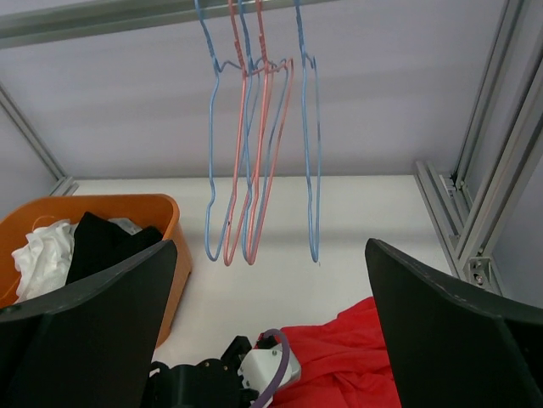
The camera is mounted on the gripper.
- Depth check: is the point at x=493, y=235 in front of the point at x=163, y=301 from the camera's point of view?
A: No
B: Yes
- A: No
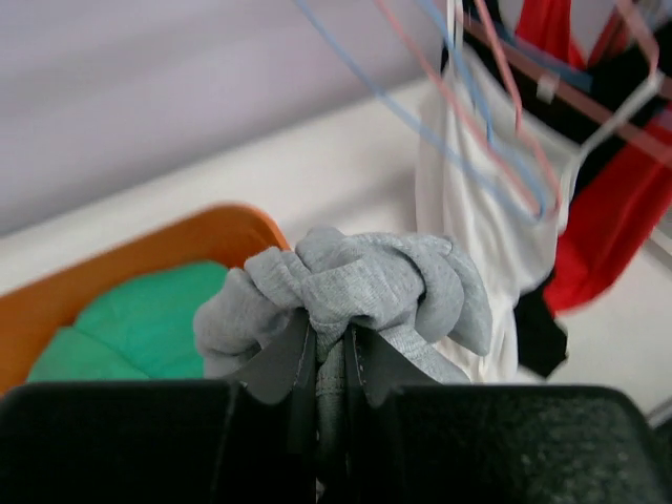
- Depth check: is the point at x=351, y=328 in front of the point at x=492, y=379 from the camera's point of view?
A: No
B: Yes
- B: Yes
